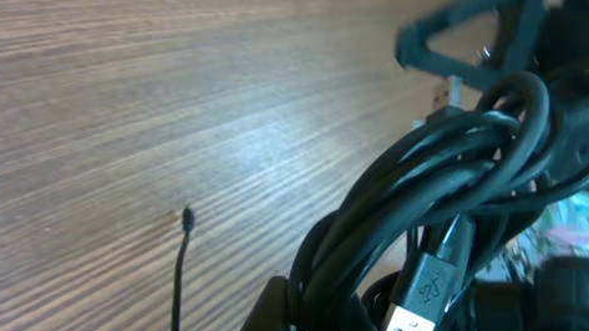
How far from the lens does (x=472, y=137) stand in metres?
0.094

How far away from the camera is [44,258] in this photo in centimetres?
23.1

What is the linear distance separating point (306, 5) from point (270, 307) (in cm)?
39.5

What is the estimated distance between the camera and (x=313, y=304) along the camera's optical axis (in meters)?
0.084

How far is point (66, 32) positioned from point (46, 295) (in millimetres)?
162

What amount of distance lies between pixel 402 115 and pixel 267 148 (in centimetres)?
21.7

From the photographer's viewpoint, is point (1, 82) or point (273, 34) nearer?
point (1, 82)

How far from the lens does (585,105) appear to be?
4.10 inches

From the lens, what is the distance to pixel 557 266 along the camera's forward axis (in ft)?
1.216

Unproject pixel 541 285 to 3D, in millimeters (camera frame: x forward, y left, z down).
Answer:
(374, -235, 114)

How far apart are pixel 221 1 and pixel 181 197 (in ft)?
0.574

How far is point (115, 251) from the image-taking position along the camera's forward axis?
255mm

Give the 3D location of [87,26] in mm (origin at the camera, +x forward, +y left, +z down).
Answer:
(273, 138, -93)

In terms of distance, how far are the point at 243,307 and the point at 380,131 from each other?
0.249m

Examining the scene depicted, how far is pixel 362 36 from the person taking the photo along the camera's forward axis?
472 millimetres

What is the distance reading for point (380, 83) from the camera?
1.554 ft

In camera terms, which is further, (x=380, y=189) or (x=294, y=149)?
(x=294, y=149)

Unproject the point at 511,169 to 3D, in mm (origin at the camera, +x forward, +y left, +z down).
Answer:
(91, -50, 1)

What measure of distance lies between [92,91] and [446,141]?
0.243 m

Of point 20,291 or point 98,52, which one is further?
point 98,52

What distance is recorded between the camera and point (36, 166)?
23.8 centimetres

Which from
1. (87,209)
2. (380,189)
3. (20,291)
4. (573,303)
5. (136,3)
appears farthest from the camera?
(573,303)

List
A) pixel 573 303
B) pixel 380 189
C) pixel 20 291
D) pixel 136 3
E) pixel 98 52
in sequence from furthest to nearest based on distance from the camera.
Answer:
pixel 573 303
pixel 136 3
pixel 98 52
pixel 20 291
pixel 380 189
